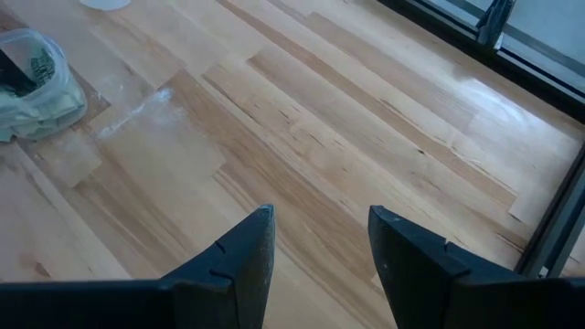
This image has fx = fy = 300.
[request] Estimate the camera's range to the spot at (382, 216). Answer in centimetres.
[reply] approx. 9.4 centimetres
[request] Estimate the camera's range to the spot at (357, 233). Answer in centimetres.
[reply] approx. 26.3 centimetres
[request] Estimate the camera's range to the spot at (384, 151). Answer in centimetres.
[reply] approx. 29.5 centimetres
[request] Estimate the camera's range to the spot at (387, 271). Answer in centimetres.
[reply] approx. 9.0 centimetres
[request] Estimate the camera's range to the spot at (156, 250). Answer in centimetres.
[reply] approx. 25.4 centimetres
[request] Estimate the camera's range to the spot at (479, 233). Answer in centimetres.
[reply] approx. 26.5 centimetres
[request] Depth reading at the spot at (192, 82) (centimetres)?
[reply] approx. 32.1 centimetres
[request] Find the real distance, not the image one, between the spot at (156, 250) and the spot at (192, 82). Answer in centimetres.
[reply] approx. 17.7 centimetres
